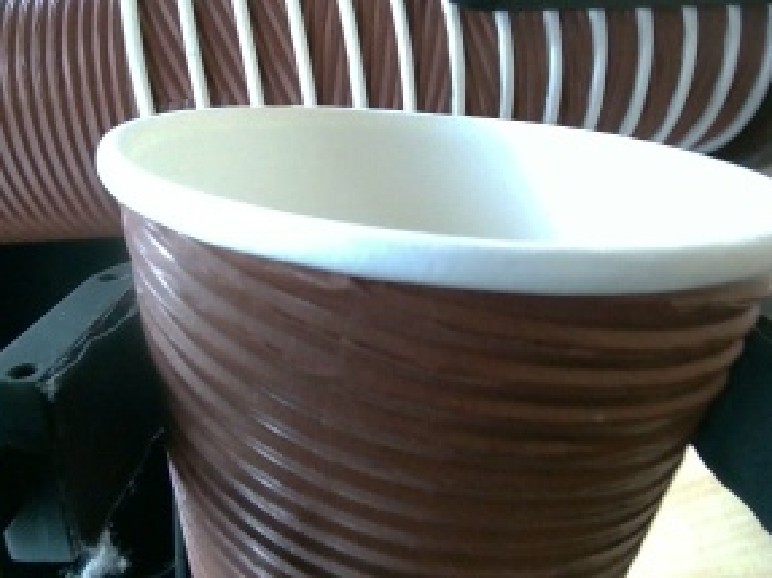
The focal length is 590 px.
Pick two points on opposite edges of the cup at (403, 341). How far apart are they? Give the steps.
Real size ≈ 6.8 cm
Opposite edges: (150, 343), (742, 339)
Size in pixels = √((742 - 150)² + (343 - 339)²) = 592 px
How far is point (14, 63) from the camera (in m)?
0.148
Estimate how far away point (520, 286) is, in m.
0.050
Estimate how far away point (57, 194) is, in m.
0.159
